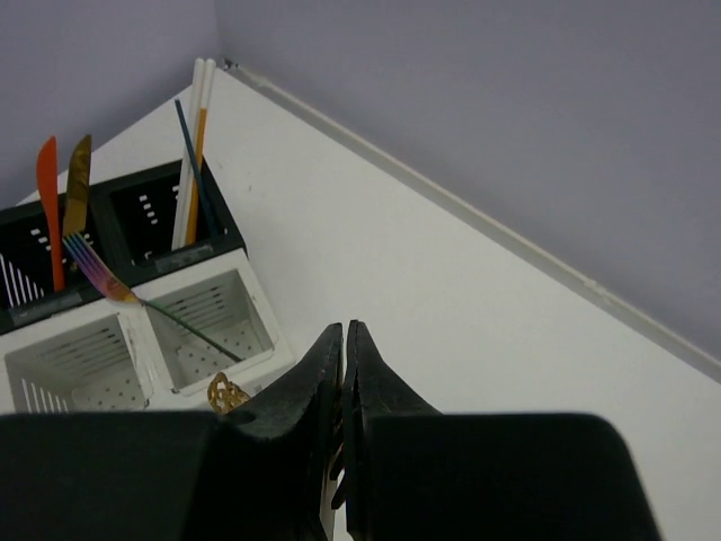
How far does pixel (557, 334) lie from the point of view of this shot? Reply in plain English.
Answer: Its depth is about 51.5 centimeters.
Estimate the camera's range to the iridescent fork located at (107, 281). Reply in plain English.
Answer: Roughly 30.3 centimeters.
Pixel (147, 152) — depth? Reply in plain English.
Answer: The depth is 55.2 centimeters.
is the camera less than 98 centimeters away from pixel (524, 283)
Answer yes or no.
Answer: Yes
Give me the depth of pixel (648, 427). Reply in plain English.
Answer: It's about 47.5 centimeters away.
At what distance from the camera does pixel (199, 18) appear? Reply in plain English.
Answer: I'd say 59.7 centimeters.
